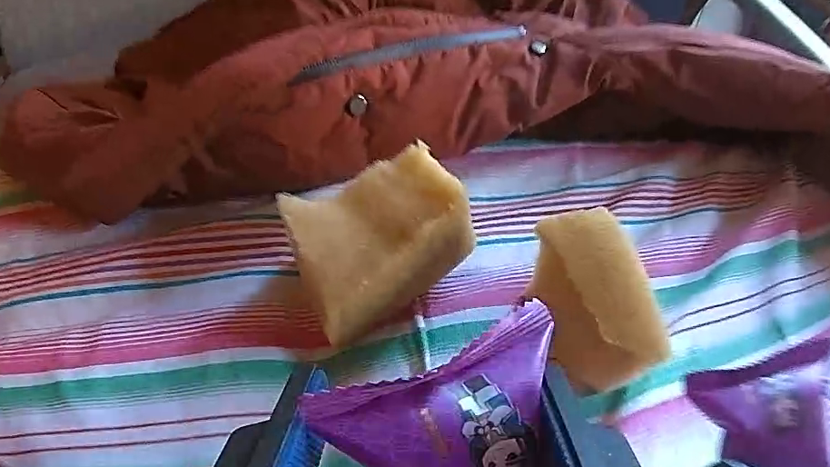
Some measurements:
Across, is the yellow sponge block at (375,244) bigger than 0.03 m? Yes
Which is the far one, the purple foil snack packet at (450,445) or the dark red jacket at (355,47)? The dark red jacket
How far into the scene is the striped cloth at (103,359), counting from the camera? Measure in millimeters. Around 212 mm
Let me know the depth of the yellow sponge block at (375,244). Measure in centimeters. Around 21.3 cm
